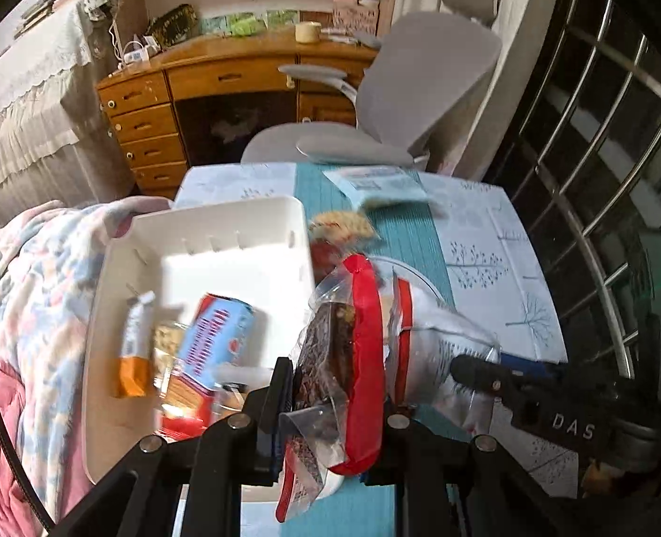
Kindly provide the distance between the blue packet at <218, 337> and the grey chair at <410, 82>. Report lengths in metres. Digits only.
0.729
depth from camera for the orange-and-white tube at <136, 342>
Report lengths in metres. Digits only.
0.258
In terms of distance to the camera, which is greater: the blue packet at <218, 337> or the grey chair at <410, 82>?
grey chair
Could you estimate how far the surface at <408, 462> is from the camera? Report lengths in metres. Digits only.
0.059
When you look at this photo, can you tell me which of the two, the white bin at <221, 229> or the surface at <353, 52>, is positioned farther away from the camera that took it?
surface at <353, 52>
